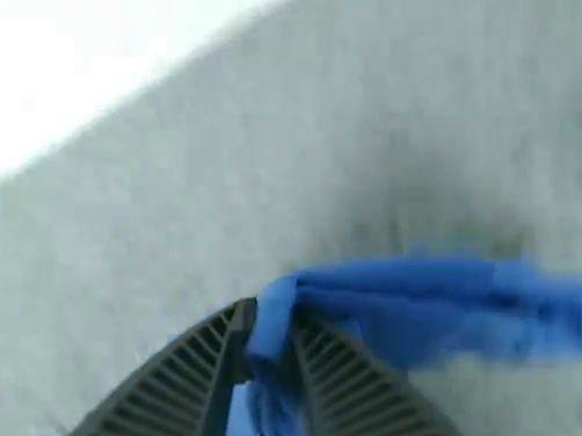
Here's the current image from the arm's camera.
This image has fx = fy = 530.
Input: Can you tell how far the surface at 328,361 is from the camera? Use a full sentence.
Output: In this image, the depth of the surface at 328,361 is roughly 10.4 cm.
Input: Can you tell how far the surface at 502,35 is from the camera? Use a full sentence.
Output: In this image, the depth of the surface at 502,35 is roughly 32.2 cm.
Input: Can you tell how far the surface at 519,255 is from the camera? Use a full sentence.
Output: In this image, the depth of the surface at 519,255 is roughly 29.8 cm.
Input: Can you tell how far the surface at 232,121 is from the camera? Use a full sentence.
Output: In this image, the depth of the surface at 232,121 is roughly 32.5 cm.
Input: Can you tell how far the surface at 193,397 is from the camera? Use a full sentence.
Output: In this image, the depth of the surface at 193,397 is roughly 9.6 cm.
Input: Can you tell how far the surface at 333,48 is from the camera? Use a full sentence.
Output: In this image, the depth of the surface at 333,48 is roughly 32.8 cm.
